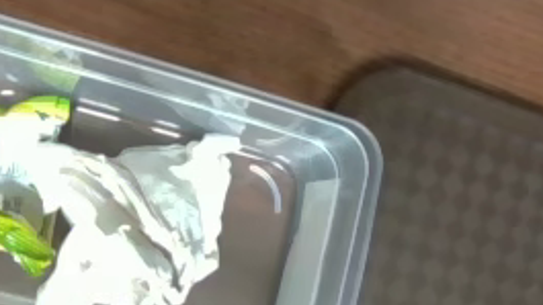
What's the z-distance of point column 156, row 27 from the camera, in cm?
38.0 centimeters
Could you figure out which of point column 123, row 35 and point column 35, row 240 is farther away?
point column 123, row 35
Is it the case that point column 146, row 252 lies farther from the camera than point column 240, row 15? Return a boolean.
false
